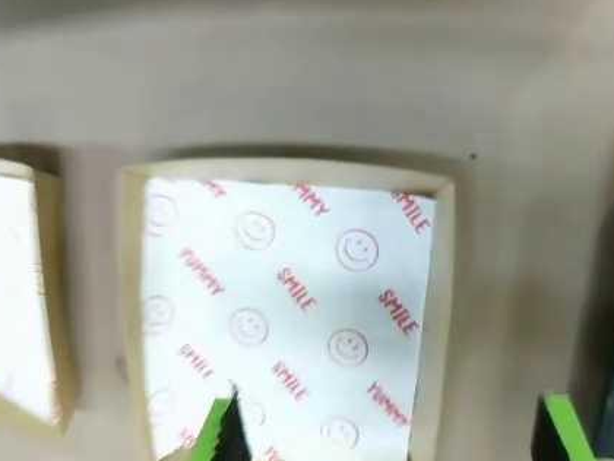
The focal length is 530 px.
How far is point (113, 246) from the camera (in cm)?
23.3
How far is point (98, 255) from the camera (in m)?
0.235
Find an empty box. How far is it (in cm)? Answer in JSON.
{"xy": [288, 315], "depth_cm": 22.6}
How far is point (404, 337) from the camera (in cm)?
22.2
